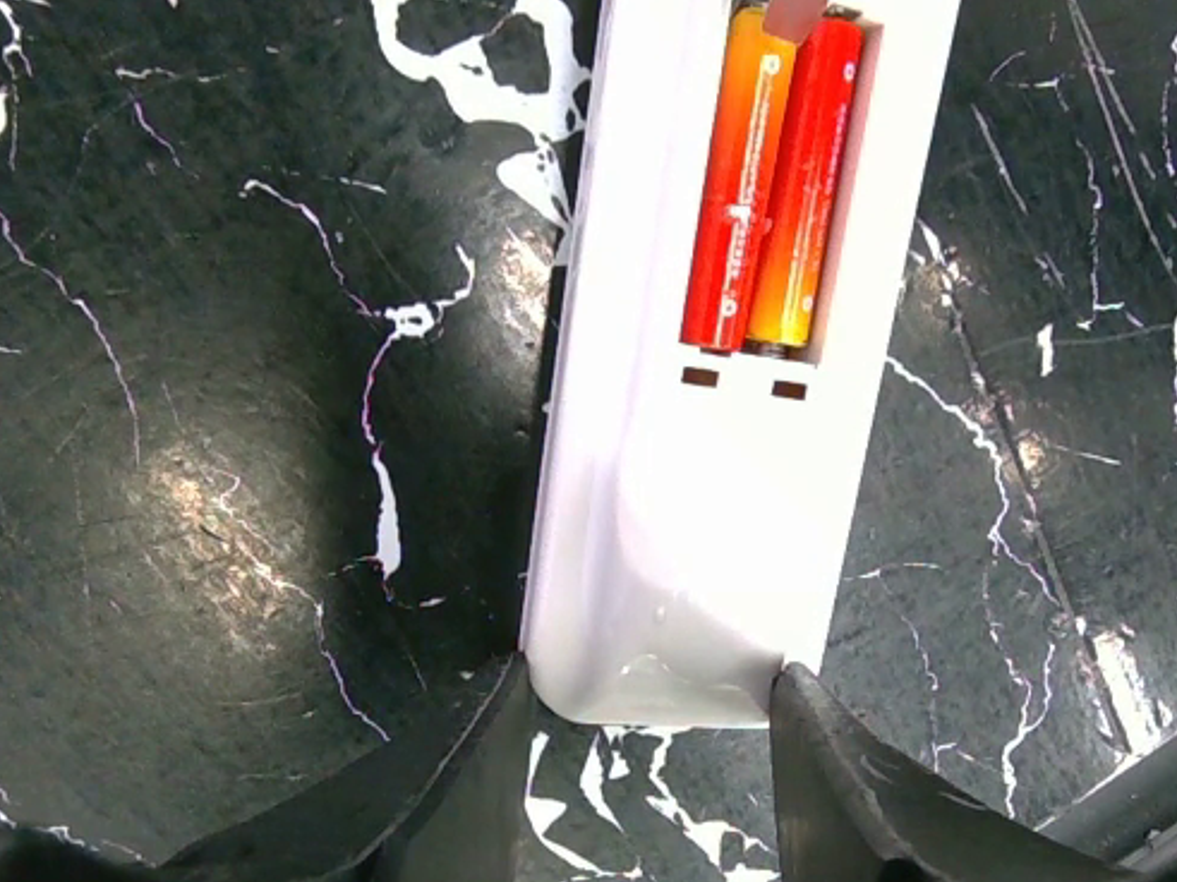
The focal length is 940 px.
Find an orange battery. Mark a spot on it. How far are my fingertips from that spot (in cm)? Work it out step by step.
Where the fingertips would meet: at (645, 684), depth ~ 14.9 cm
Orange battery: at (758, 63), depth ~ 12.3 cm
Ahead = object depth - fingertip depth = 12.3 - 14.9 = -2.6 cm
Right of the fingertips ~ 1.5 cm
Down from the fingertips ~ -8.5 cm
Straight-line distance = sqrt(ahead**2 + right**2 + down**2) = sqrt((-2.6)**2 + 1.5**2 + (-8.5)**2) = 9.0 cm
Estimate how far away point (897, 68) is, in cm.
12.5
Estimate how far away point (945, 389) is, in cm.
16.3
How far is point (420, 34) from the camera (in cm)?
12.9
